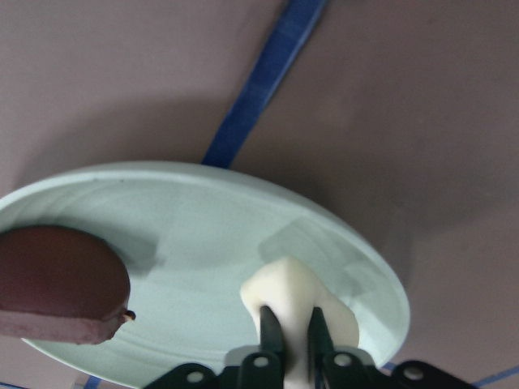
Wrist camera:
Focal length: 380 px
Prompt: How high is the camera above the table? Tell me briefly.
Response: It's 11.0 cm up.

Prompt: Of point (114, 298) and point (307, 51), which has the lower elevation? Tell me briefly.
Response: It's point (307, 51).

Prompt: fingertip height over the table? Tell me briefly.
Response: The tips are 3.3 cm up.

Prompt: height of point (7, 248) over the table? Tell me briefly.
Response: It's 2.5 cm up.

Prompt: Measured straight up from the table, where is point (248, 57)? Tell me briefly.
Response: Its height is 0.0 cm.

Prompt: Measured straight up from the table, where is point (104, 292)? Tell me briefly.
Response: It's 3.2 cm up.

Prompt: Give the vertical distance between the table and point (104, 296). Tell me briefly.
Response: Its height is 3.3 cm.

